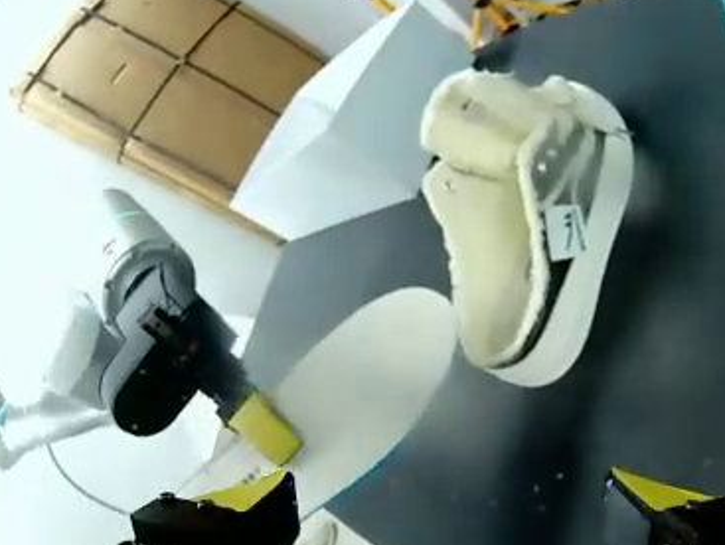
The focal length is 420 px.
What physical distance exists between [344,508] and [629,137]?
409 millimetres

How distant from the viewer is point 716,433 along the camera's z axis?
14.5 cm

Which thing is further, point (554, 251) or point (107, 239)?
point (107, 239)

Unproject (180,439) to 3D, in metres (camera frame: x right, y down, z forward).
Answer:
(-0.745, 0.612, 1.440)

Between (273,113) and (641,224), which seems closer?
(641,224)

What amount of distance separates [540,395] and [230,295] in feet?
4.829

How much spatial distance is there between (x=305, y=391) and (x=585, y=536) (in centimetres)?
19.0

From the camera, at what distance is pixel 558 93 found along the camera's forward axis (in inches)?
10.10

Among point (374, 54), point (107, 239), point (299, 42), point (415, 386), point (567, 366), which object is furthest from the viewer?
point (299, 42)

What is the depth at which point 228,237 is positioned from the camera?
1577 millimetres

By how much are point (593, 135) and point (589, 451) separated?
0.217 metres

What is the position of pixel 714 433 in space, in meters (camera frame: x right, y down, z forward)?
(0.178, 0.079, 0.146)

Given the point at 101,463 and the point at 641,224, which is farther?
the point at 101,463

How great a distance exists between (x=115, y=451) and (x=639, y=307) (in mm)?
1696

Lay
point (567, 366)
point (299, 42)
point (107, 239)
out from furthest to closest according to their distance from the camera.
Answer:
point (299, 42), point (107, 239), point (567, 366)

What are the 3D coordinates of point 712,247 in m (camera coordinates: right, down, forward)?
(0.212, -0.024, 0.191)

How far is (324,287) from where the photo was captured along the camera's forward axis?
588 millimetres

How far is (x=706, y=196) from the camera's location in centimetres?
20.7

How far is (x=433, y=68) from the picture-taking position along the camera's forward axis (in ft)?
1.753

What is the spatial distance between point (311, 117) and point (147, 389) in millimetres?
705

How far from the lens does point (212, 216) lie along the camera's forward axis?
154.5cm

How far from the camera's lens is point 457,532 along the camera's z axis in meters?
0.245

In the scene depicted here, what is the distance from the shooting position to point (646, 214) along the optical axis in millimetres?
242
